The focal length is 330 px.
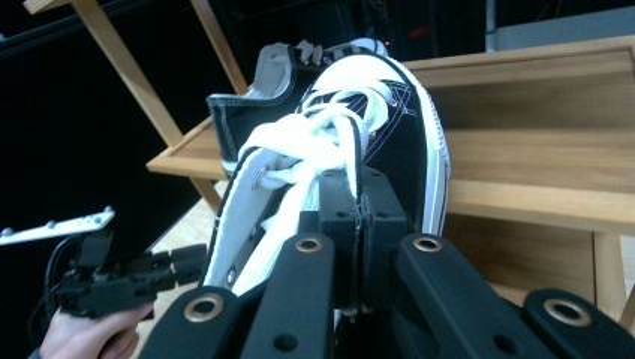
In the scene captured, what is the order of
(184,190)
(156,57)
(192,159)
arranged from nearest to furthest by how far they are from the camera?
(192,159) → (184,190) → (156,57)

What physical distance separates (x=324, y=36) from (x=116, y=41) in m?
1.162

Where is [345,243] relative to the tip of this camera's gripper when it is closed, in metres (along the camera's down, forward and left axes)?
(0.009, -0.033, 0.002)

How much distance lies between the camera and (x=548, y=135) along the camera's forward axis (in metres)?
0.214

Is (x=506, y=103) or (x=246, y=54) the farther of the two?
(x=246, y=54)

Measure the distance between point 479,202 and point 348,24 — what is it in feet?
4.280

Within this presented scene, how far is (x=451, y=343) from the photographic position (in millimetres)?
50

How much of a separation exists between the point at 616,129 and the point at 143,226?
113.1 centimetres

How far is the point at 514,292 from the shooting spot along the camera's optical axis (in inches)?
12.66

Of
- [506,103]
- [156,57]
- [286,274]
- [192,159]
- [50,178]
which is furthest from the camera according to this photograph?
[156,57]

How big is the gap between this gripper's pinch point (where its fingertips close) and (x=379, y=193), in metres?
0.023

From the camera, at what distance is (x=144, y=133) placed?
1074 mm

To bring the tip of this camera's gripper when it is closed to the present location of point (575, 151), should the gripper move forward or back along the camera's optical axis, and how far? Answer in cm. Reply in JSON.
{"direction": "forward", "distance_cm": 8.3}

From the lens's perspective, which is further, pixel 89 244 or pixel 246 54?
pixel 246 54

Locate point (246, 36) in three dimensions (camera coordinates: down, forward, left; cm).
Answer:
(-63.8, 145.1, 31.6)

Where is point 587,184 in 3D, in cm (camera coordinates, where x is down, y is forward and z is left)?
(0.3, 17.3, -14.5)

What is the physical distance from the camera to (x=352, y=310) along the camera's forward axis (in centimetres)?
8.2

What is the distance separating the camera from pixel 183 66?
131.0 cm

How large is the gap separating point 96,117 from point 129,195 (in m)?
0.253

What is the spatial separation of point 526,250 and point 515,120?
0.185m

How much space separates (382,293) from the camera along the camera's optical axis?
8.0cm

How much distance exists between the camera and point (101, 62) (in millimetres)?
944

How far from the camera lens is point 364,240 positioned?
0.082 meters

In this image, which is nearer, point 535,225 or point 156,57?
point 535,225

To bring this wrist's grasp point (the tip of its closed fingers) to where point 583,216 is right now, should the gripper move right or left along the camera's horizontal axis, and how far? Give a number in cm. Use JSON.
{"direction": "right", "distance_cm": 12.3}

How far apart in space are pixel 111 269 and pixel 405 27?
1.756 meters

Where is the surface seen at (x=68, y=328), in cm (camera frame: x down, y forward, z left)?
(13.1, 28.3, 21.8)
